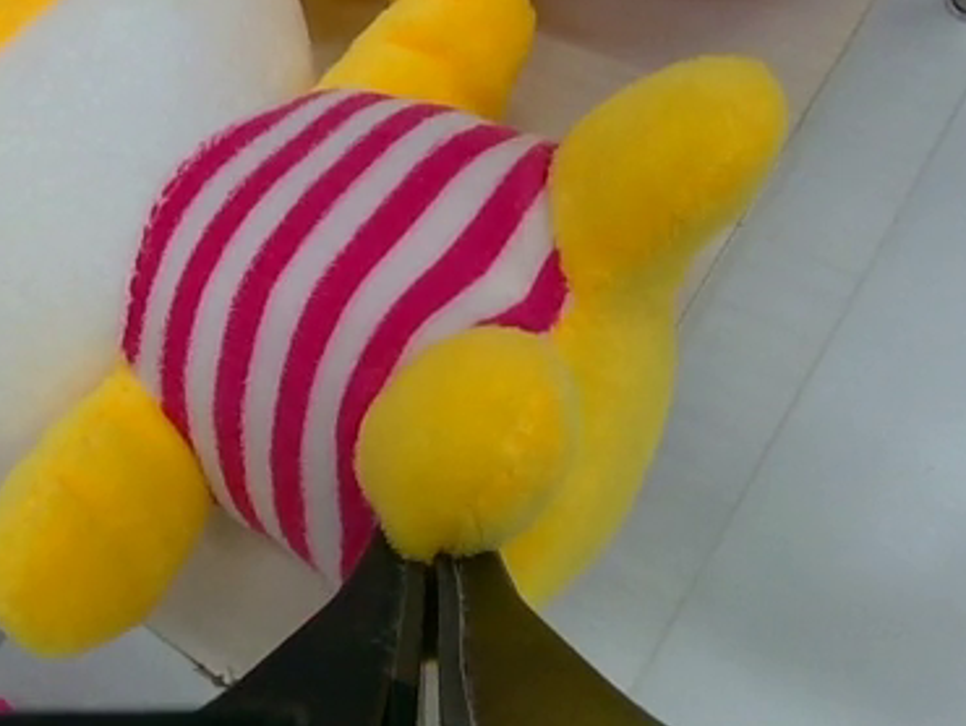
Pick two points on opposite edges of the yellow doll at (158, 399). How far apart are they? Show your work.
Real size ~ 11.7 cm
Endpoints: (56, 650), (307, 39)
Size in pixels = sqrt((307 - 56)**2 + (650 - 39)**2) = 661 px
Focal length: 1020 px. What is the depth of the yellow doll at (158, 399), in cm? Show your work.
Distance from the camera = focal length * real size / size in pixels = 1020 * 11.7 / 661 = 18.1 cm
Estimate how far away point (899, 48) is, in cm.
54.7
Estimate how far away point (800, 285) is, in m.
0.509
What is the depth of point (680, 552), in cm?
47.1
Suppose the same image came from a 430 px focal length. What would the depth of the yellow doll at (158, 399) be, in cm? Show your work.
Distance from the camera = focal length * real size / size in pixels = 430 * 11.7 / 661 = 7.6 cm
